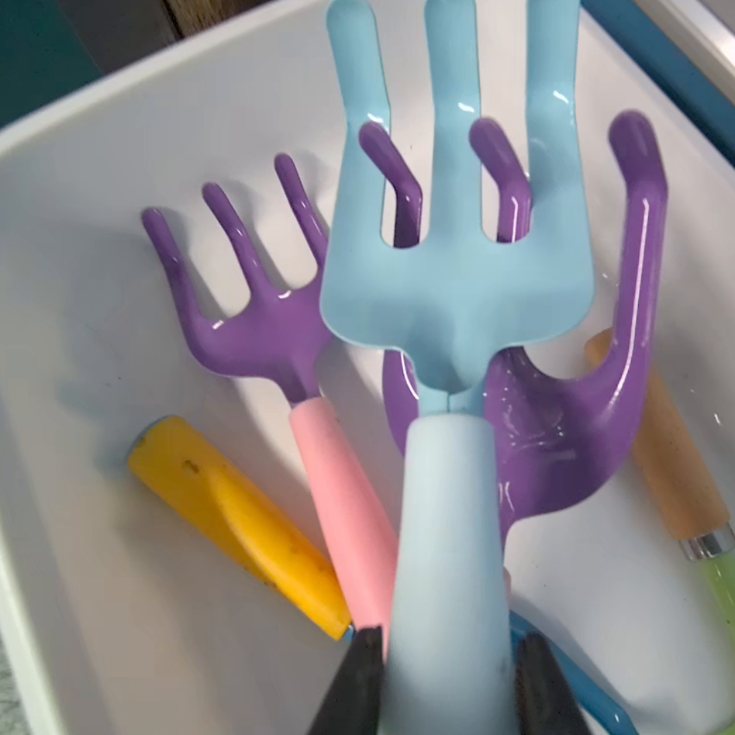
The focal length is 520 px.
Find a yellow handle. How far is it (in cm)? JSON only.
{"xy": [176, 464], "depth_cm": 18.4}
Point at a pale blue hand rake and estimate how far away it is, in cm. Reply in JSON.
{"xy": [455, 298], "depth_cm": 12.9}
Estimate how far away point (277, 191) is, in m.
0.22
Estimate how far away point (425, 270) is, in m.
0.13
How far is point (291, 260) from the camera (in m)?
0.23
